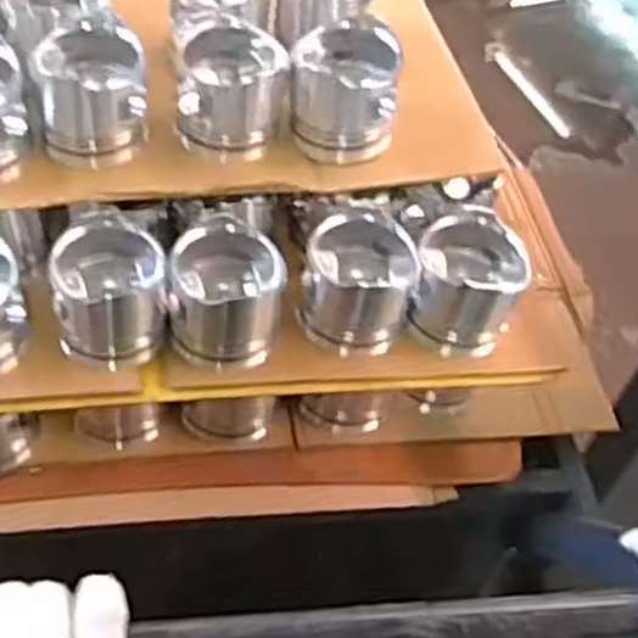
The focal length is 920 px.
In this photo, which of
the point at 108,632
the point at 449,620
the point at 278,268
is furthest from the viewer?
the point at 278,268

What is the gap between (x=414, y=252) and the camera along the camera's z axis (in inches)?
29.87

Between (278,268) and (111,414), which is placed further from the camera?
(111,414)

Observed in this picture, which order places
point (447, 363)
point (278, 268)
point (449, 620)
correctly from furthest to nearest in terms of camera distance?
point (447, 363) → point (278, 268) → point (449, 620)

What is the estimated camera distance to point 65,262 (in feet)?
2.31

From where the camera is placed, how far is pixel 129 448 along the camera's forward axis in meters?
0.82

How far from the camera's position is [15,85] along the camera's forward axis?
0.69 metres

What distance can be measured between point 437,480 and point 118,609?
407 mm

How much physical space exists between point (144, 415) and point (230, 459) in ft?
0.29

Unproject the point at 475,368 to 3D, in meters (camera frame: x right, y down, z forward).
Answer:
(0.131, 0.041, 0.800)

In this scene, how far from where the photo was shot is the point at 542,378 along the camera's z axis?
2.588 feet

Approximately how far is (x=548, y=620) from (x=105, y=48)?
0.51 meters

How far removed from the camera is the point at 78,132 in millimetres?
716

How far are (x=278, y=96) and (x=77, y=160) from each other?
17.3 centimetres

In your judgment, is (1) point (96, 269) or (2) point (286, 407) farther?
(2) point (286, 407)

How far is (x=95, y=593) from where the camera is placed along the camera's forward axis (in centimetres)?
48.6

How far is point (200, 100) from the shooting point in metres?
0.72

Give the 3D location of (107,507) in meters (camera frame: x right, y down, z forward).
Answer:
(-0.185, 0.165, 0.797)

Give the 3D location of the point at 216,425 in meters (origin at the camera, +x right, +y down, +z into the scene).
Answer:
(-0.090, 0.093, 0.806)

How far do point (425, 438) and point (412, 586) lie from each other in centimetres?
25.0

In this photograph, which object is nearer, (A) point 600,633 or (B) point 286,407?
(A) point 600,633

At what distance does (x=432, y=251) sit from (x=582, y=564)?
0.961 ft

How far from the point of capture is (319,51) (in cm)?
75.9
